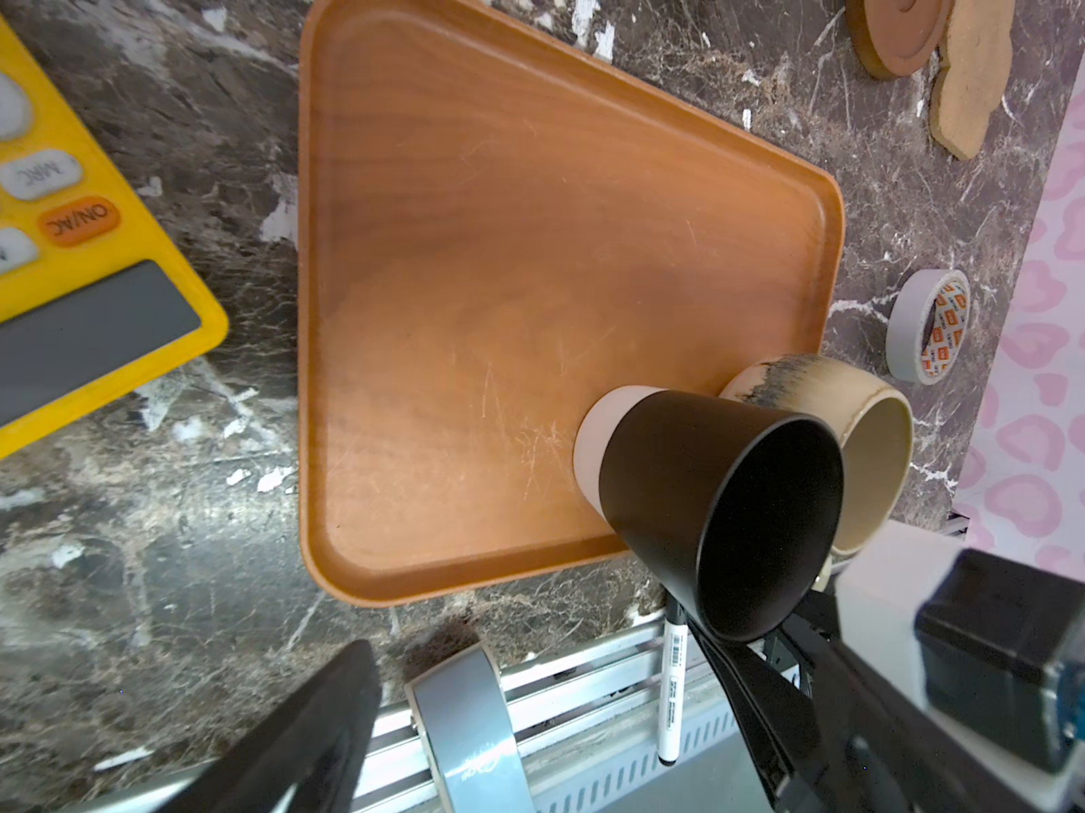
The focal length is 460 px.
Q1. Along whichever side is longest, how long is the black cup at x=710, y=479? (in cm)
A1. 11.7

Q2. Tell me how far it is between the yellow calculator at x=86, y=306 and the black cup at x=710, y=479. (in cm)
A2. 19.4

